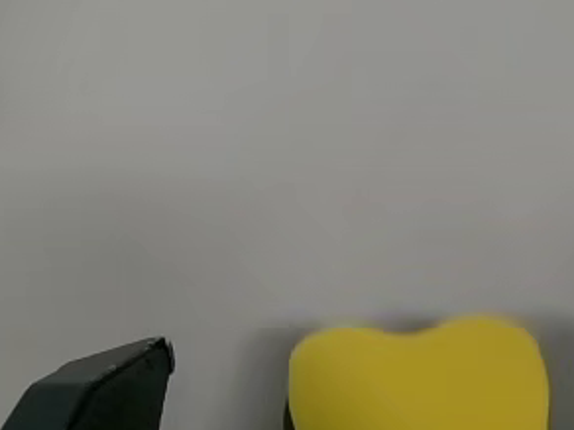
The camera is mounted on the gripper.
The spot at <124, 395> — depth in cm? A rough figure will do.
8cm
Give the 3D distance separating the spot at <543, 283> and the spot at <124, 395>. (Unit: cm) A rough figure will do.
7cm
In three-dimensional space, how far apart are the spot at <496, 370> and the spot at <457, 254> in cm? A rough figure will do.
3cm
What's the length of the vector from the spot at <551, 383> to the spot at <360, 303> in cm? A rough figure will do.
3cm
Is the spot at <457, 254> less than 17cm away from where the picture was taken? Reply YES or NO.
YES
What's the depth of the spot at <496, 370> in this frame in cm? A rough figure will do.
10cm
The spot at <309, 362> — depth in cm? A rough figure will do.
11cm
Tell me the distance from the camera to the spot at <543, 283>. (Unit: cm) A rough figure will do.
12cm
